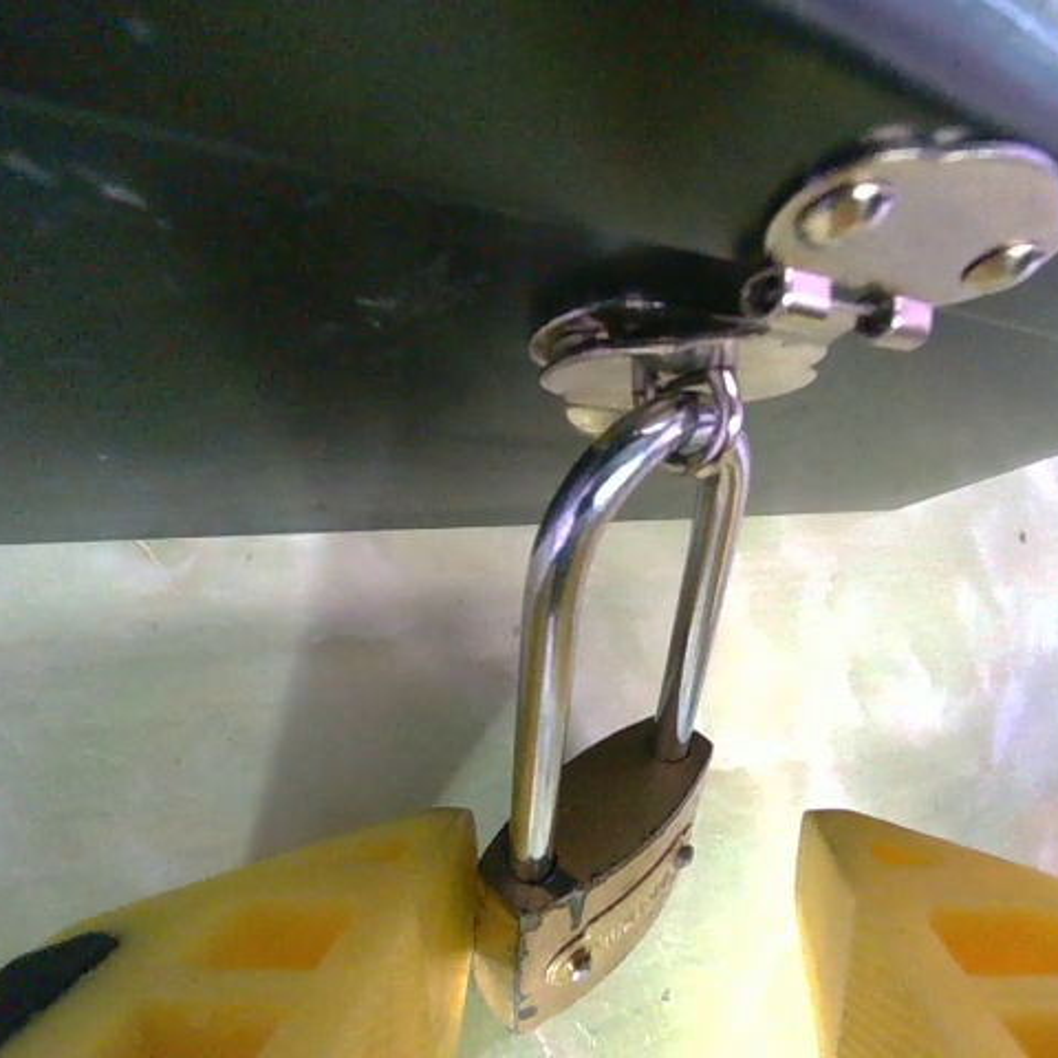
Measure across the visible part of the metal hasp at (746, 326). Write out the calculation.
Real span ≈ 3.7 cm
Opposite edges: (577, 424), (1045, 155)
Span in the image = √((1045 - 577)² + (424 - 155)²) = 540 px
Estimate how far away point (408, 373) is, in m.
0.06
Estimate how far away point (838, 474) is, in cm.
12.6
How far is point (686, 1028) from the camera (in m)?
0.12
